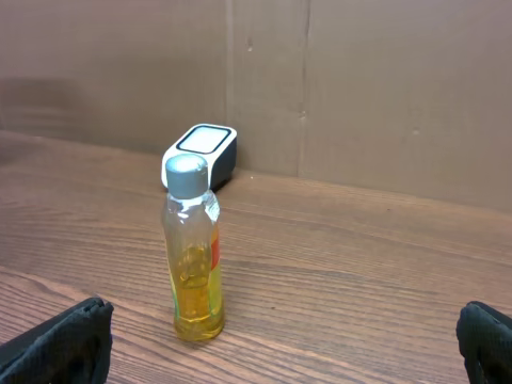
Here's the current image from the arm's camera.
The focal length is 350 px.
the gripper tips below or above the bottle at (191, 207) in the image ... below
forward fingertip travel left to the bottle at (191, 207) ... 16.2 cm
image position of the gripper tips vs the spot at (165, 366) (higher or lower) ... higher
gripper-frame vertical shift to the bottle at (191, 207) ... down by 5.0 cm
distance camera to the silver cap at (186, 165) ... 25.4 cm
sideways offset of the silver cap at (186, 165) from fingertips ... left by 8.0 cm
